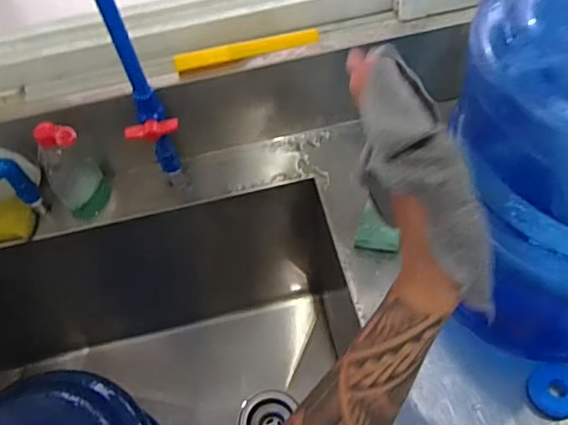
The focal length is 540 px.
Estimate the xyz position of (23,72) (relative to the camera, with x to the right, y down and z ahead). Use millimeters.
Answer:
(-361, -194, 746)

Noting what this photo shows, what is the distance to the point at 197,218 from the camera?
1.439 meters

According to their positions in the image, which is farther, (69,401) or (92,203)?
(92,203)

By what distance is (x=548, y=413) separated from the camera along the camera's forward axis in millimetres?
582

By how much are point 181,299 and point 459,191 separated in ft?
3.970

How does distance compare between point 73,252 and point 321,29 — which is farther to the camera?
point 73,252

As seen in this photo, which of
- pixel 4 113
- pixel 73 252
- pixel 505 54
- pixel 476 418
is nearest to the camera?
pixel 505 54

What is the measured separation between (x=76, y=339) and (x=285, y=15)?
2.810ft

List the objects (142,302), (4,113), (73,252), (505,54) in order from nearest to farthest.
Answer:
(505,54)
(4,113)
(73,252)
(142,302)

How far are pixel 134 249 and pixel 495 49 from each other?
1.078m

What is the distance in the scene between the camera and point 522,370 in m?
0.607

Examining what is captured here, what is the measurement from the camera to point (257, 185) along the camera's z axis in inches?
30.59

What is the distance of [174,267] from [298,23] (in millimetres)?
815

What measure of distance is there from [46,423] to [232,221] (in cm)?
93.2

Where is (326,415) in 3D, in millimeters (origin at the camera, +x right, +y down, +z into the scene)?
(30, 142, 374)

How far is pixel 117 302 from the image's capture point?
1.295 m

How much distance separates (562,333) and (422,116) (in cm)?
40.0

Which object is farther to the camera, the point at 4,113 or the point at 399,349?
the point at 4,113

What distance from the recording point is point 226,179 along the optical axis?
0.868m

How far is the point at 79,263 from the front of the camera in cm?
119.6

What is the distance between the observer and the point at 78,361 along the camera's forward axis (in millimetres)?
1018

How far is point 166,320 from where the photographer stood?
1401 mm

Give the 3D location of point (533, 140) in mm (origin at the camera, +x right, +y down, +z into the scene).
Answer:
(192, -56, 414)
